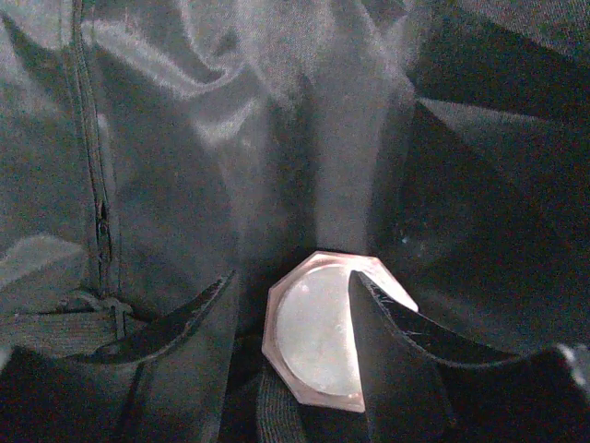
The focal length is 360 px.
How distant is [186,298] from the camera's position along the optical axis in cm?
17.0

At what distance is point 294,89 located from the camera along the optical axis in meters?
0.146

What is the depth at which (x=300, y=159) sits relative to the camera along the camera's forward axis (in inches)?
6.17

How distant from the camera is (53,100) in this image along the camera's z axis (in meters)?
0.152

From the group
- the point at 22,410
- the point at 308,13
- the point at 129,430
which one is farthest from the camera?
the point at 308,13

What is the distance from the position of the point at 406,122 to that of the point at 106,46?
12.8 centimetres

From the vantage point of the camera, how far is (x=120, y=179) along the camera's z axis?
0.162 m

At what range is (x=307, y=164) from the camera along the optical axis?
158 mm

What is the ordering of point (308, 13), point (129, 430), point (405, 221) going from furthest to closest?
point (405, 221) > point (308, 13) > point (129, 430)

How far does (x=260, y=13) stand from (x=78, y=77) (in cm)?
8.3

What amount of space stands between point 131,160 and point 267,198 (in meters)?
0.064

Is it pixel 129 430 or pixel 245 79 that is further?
pixel 245 79

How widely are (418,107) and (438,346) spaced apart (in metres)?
0.103

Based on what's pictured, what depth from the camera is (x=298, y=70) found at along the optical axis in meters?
0.144

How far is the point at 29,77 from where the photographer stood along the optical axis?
147 millimetres

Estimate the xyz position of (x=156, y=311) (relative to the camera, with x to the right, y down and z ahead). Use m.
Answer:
(-0.073, 0.044, 0.176)

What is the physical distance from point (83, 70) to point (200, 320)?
0.126 meters

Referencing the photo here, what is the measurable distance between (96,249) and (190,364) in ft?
0.396

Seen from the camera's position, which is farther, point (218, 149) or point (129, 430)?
point (218, 149)

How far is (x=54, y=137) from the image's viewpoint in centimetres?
15.7

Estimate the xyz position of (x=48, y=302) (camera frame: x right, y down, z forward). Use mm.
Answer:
(-130, 40, 178)

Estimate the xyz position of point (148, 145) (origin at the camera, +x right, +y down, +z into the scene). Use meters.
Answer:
(-0.067, -0.034, 0.155)

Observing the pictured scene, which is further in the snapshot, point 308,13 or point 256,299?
point 256,299
